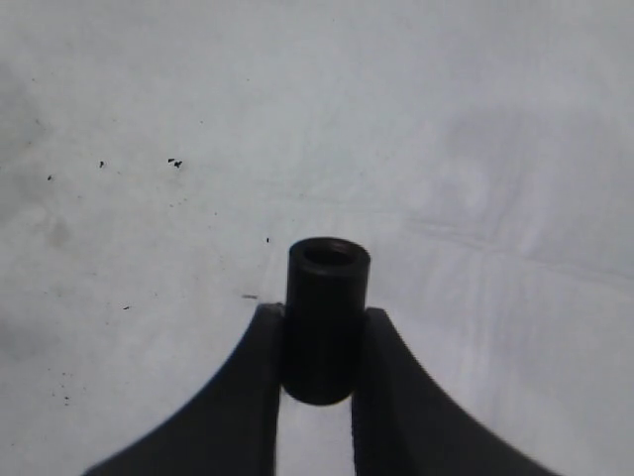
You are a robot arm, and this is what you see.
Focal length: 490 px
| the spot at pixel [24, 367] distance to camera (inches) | 10.1 |
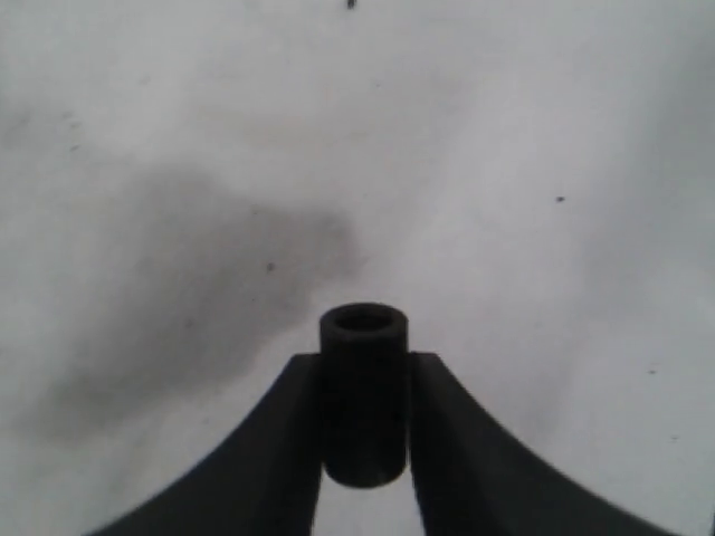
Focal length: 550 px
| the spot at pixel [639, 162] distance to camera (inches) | 8.8 |
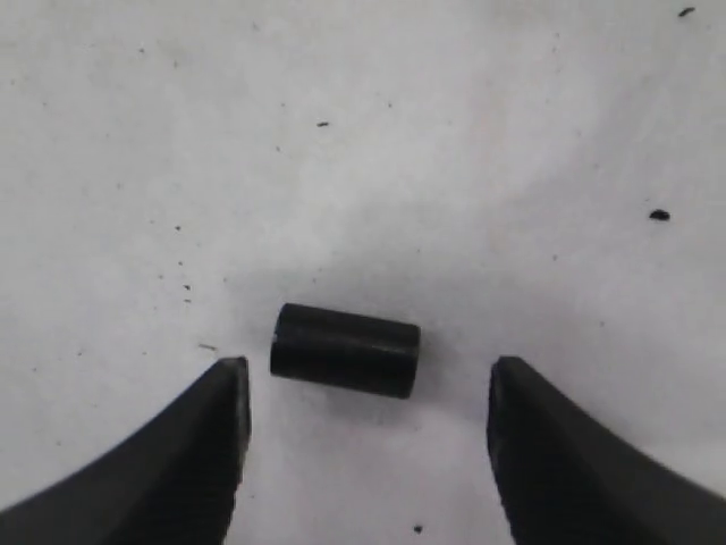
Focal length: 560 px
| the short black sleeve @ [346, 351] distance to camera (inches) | 5.2 |
